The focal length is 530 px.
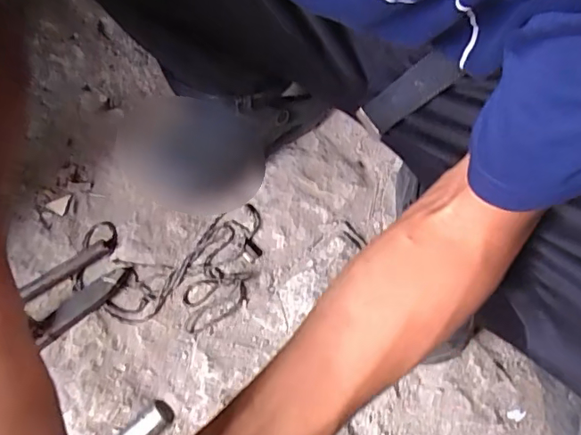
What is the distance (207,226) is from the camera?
0.718 meters

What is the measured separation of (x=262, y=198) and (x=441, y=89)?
336 millimetres

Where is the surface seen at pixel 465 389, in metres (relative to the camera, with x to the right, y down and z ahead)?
(0.219, 0.216, 0.663)

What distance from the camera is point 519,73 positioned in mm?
241

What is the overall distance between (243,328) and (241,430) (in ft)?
1.262

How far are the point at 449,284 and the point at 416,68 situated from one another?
0.192 meters

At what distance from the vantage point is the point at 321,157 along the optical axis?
0.729 m

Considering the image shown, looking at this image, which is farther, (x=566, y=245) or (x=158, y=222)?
(x=158, y=222)

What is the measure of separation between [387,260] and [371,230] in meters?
0.384

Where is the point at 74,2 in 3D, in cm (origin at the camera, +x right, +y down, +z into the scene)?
(-31.5, -31.4, 77.3)

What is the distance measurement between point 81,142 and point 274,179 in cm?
27.0

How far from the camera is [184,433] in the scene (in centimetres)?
64.7

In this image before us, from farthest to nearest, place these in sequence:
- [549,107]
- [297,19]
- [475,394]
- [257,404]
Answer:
[475,394]
[297,19]
[257,404]
[549,107]

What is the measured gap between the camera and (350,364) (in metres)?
0.308

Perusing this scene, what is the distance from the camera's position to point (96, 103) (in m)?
0.756

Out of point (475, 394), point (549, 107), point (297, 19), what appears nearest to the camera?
point (549, 107)

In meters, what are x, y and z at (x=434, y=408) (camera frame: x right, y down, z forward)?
(0.179, 0.238, 0.660)

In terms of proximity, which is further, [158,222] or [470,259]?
[158,222]

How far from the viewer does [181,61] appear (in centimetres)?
57.8

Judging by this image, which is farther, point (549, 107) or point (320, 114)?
point (320, 114)

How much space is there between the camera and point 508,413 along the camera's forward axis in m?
0.656

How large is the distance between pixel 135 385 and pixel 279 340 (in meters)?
0.187

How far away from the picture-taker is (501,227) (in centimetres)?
31.2
